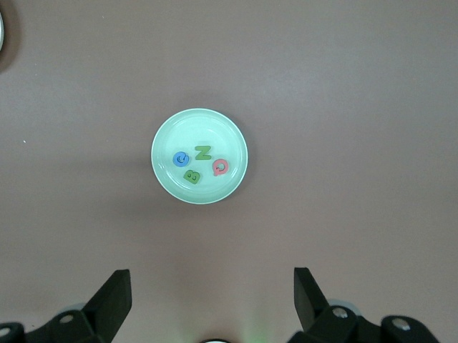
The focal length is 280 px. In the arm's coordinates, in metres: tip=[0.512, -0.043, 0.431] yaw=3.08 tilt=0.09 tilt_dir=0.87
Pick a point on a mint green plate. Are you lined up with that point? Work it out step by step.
Mint green plate: pixel (199, 151)
Where the gripper would land: (233, 163)
Offset right in the image ≈ -0.073 m
Offset up in the image ≈ 0.025 m
Image right, in the arm's axes = (cos(yaw), sin(yaw)) = (cos(3.08), sin(3.08)) = (-0.998, 0.062)
Image up, in the arm's axes = (-sin(yaw), cos(yaw)) = (-0.062, -0.998)
Move = offset right · image right + offset up · image up = -0.073 · (-0.998, 0.062) + 0.025 · (-0.062, -0.998) = (0.071, -0.029) m
Target = tip + move = (0.512, -0.043) + (0.071, -0.029) = (0.583, -0.072) m
Distance to move = √(0.071² + (-0.029)²) = 0.077 m
Lined up (within 0.02 m)? 0.077 ≥ 0.02, so no
